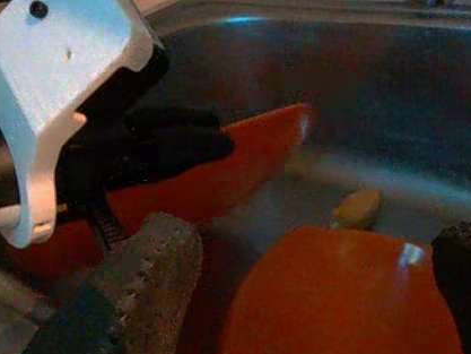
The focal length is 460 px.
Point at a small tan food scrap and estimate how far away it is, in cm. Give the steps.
Pixel: (356, 206)
Edge pixels: (335, 207), (379, 210)
Apparent span = sqrt((379 - 335)^2 + (210 - 207)^2) = 44 px
True span ≈ 4.5 cm
Depth = focal length * true span / apparent span = 460 * 4.5 / 44 = 47.0 cm
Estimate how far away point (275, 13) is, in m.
0.454
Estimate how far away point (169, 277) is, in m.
0.085
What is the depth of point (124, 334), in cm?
6.4
